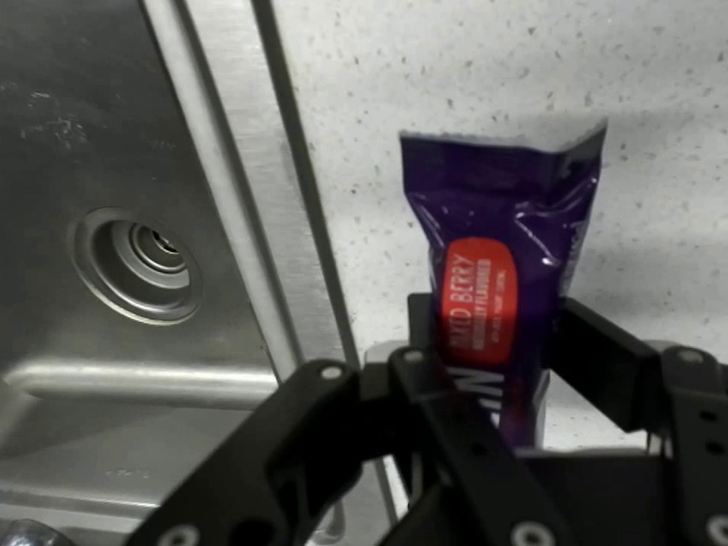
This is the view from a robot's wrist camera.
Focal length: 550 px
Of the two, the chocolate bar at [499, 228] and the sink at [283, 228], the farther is the sink.
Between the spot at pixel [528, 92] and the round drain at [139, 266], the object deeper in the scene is the round drain at [139, 266].
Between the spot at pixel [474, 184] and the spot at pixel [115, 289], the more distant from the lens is the spot at pixel [115, 289].
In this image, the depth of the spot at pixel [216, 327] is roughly 48.5 centimetres.
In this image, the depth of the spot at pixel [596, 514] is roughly 8.1 centimetres.
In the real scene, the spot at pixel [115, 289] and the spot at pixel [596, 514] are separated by 48.8 centimetres, point to point.
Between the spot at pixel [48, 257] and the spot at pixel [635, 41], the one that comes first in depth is the spot at pixel [635, 41].
